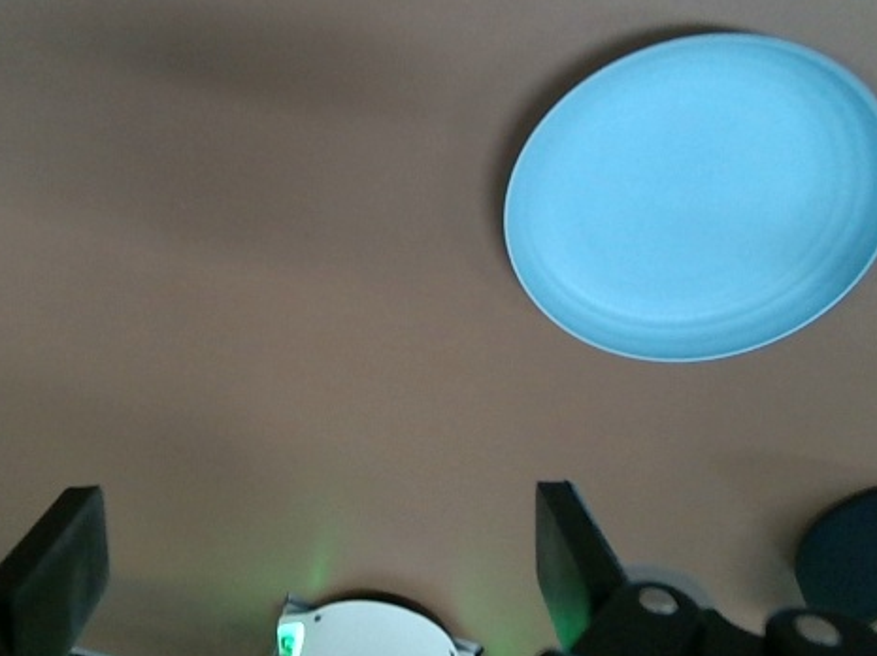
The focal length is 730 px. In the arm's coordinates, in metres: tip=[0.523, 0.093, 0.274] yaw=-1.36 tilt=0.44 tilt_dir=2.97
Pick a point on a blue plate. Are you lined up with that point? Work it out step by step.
Blue plate: pixel (704, 195)
Spot straight below the gripper: (433, 88)
Error right in the image ≈ 0.155 m
Error up in the image ≈ -0.055 m
Image right, in the arm's axes = (cos(yaw), sin(yaw)) = (cos(-1.36), sin(-1.36)) = (0.209, -0.978)
Image up, in the arm's axes = (-sin(yaw), cos(yaw)) = (0.978, 0.209)
Move = error right * image right + error up * image up = 0.155 * (0.209, -0.978) + (-0.055) * (0.978, 0.209) = (-0.021, -0.163) m
Target = tip + move = (0.523, 0.093) + (-0.021, -0.163) = (0.502, -0.070) m
Length of the move = sqrt((-0.021)^2 + (-0.163)^2) = 0.164 m
Lined up (within 0.02 m)? 0.164 >= 0.02, so no
